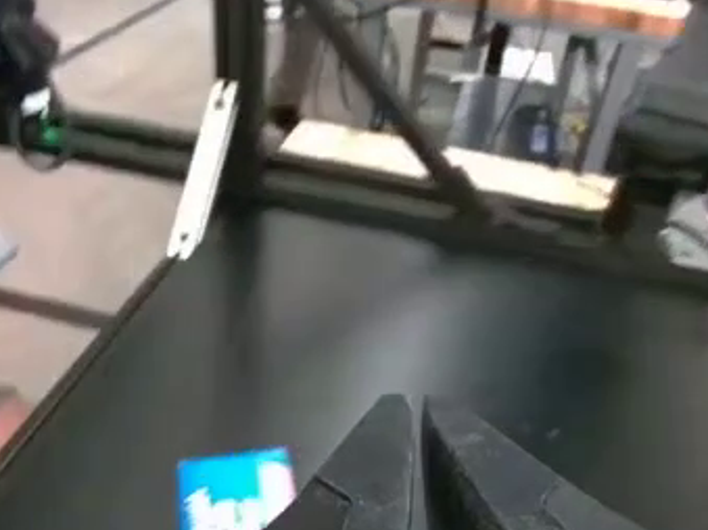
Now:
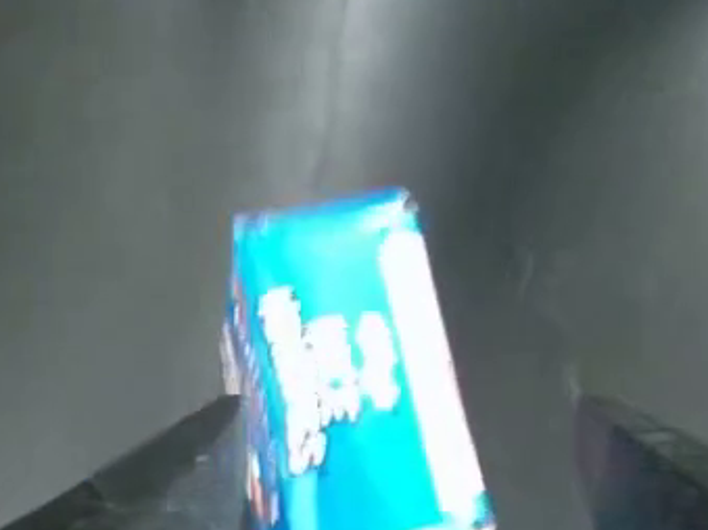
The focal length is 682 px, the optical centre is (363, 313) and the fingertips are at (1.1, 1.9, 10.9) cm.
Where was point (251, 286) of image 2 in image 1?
[184, 492]
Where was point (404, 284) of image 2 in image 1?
[273, 484]
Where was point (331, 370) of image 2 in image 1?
[223, 524]
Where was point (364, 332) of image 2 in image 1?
[244, 506]
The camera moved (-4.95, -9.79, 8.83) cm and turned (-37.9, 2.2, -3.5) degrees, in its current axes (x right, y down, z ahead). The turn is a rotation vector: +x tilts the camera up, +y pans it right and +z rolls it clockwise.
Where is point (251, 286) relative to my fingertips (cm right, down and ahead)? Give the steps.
In image 1: (184, 492)
Lens distortion: small
With the camera's turn undone = (184, 492) rotated by (37.9, -2.2, 3.5) degrees = (147, 7)
Shift in y = 7 - 286 = -279 px
Pixels from centre = 7 - 313 = -306 px
Depth = (focal length · move down - pixels from centre · move ahead) / shift = (682 · (-9.79) - (-306) · 8.83) / (-279) = (-6676.78 - (-2701.98)) / (-279) = -3974.8 / (-279) = 14.2 cm
Right of the camera = (x - centre x) · depth / focal length = (251 - 363) · 14.2 / 682 = -2.3 cm
Down from the camera = (y - centre y) · depth / focal length = (286 - 313) · 14.2 / 682 = -0.6 cm
Offset = (right, down, depth) - fingertips = (-2.3, -0.6, 14.2) - (1.1, 1.9, 10.9) = (-3.4, -2.5, 3.3) cm
Between the fingers? no
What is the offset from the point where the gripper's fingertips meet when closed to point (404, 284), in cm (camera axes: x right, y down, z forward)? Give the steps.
In image 1: (273, 484)
Lens distortion: small
With the camera's turn undone = (273, 484) rotated by (37.9, -2.2, 3.5) degrees = (243, 4)
Shift in y = 4 - 284 = -280 px
Pixels from centre = 4 - 313 = -309 px
Depth = (focal length · move down - pixels from centre · move ahead) / shift = (682 · (-9.79) - (-309) · 8.83) / (-280) = (-6676.78 - (-2728.47)) / (-280) = -3948.31 / (-280) = 14.1 cm
Right of the camera = (x - centre x) · depth / focal length = (404 - 363) · 14.1 / 682 = 0.8 cm
Down from the camera = (y - centre y) · depth / focal length = (284 - 313) · 14.1 / 682 = -0.6 cm
Offset = (right, down, depth) - fingertips = (0.8, -0.6, 14.1) - (1.1, 1.9, 10.9) = (-0.3, -2.5, 3.2) cm
Between the fingers? no
